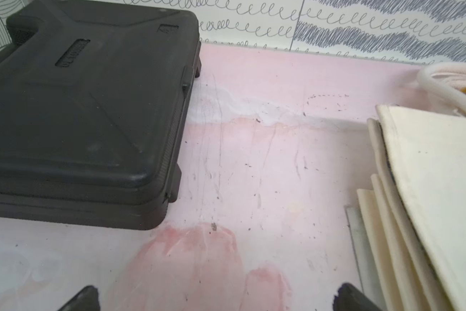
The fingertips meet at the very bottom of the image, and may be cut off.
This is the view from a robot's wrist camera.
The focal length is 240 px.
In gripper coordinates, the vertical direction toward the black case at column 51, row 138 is up.
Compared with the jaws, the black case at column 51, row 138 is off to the left.
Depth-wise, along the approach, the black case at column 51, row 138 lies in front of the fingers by 6.9 cm.
